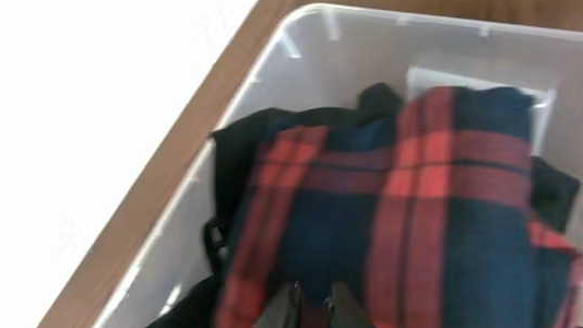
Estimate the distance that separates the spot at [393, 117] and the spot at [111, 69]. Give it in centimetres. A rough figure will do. 32 centimetres.
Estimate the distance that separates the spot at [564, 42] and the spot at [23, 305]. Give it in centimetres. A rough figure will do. 52 centimetres.
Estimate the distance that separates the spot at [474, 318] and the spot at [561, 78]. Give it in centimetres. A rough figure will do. 15 centimetres.
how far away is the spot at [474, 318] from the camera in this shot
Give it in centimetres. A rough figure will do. 13 centimetres.
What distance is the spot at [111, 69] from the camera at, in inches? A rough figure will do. 15 inches.
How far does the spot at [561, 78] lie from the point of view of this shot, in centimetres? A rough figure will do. 20 centimetres.
